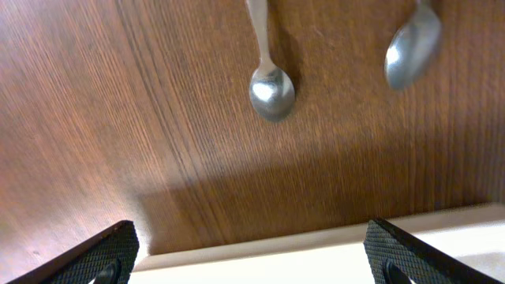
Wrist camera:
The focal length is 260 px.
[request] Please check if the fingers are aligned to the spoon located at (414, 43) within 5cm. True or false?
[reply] False.
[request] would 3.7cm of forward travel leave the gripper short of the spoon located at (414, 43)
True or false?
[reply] True.
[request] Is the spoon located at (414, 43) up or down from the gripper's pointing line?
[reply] Up.
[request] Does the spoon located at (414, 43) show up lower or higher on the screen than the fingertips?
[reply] Higher.
